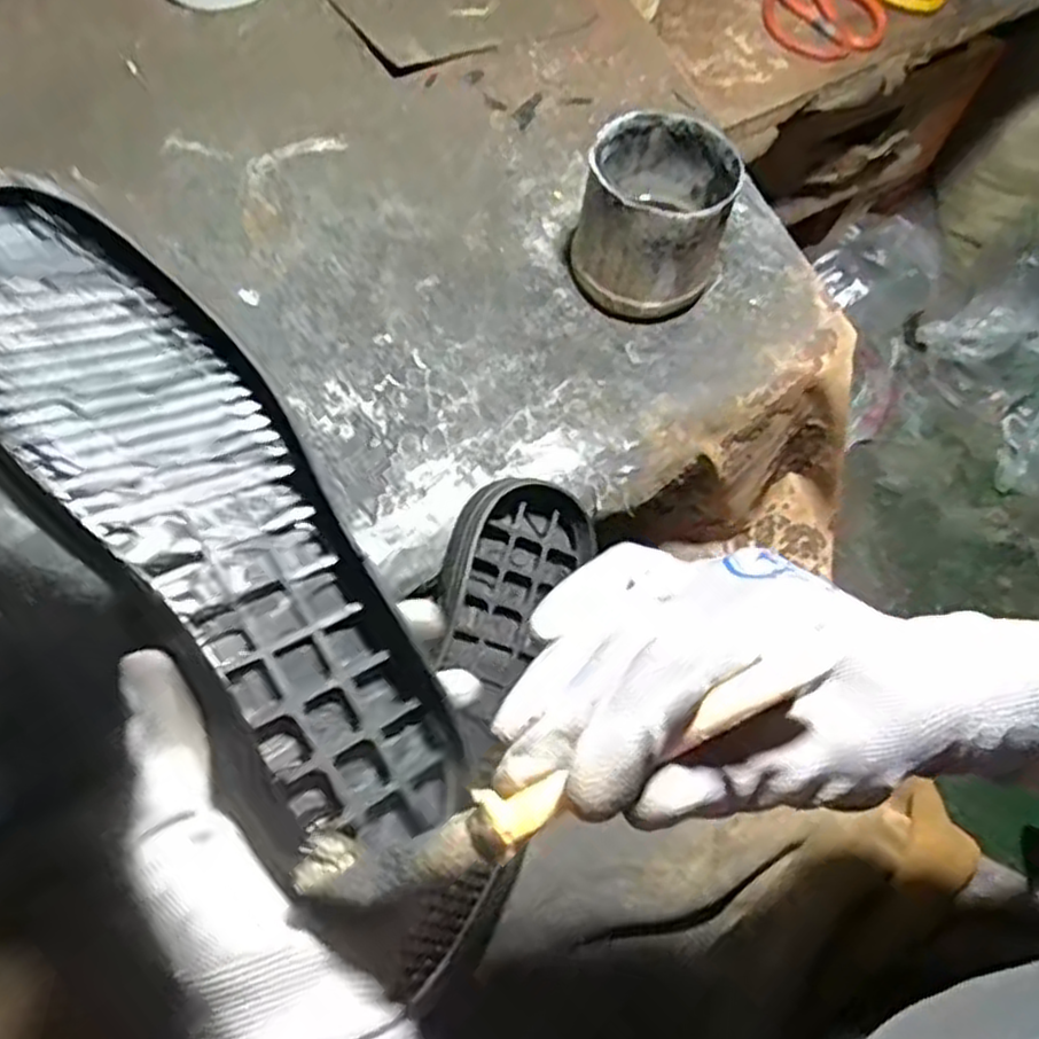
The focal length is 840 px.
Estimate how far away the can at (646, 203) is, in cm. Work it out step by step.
Edges: (653, 111), (653, 322)
Physical size ≈ 13.0 cm
Size in pixels = 322 − 111 = 211 px
Distance = focal length × physical size / size in pixels = 840 × 13.0 / 211 = 51.8 cm
